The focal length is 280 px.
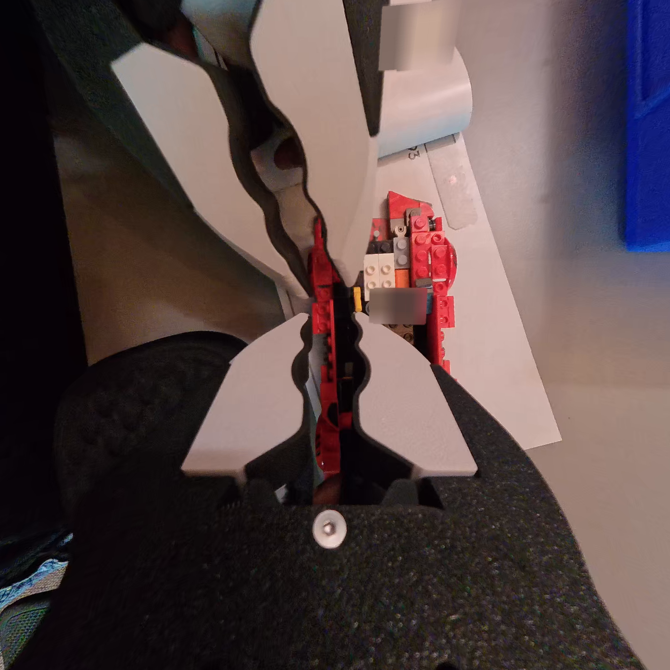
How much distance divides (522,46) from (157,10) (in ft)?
0.628

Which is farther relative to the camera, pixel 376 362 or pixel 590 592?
pixel 376 362

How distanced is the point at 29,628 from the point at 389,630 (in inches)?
13.81

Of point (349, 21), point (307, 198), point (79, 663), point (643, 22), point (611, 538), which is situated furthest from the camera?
point (611, 538)

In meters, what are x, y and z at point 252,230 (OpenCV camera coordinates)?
(-0.031, -0.039, 0.104)

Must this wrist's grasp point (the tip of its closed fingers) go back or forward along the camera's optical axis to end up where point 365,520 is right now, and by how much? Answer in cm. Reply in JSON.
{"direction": "back", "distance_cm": 9.3}

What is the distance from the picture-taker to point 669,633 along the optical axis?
0.497ft

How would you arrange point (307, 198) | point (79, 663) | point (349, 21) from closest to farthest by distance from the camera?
1. point (79, 663)
2. point (349, 21)
3. point (307, 198)

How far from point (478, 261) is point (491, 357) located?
2.14 inches

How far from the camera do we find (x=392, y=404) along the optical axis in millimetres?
79

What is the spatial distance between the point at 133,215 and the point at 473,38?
0.224 meters

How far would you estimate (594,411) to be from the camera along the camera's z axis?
15.6cm

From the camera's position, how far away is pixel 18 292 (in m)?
0.147

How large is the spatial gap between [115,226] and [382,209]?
0.526ft

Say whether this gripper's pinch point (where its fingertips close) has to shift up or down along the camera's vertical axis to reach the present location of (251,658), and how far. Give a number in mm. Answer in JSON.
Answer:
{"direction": "down", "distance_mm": 52}

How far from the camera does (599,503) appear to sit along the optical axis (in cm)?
15.5

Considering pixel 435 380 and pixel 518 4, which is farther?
pixel 518 4

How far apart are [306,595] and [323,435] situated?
0.092m

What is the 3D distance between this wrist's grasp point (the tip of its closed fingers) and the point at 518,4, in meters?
0.209

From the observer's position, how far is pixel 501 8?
16.1cm

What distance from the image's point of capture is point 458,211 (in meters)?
0.160

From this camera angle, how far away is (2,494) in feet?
0.459

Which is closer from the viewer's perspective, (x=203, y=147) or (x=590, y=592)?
(x=590, y=592)

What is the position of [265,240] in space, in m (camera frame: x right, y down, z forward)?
(-0.026, -0.036, 0.106)

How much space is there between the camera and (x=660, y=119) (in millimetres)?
121

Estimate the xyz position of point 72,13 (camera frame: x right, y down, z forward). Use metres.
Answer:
(-0.069, -0.084, 0.074)

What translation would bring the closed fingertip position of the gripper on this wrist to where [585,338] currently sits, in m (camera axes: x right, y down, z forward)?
(0.141, 0.012, 0.013)
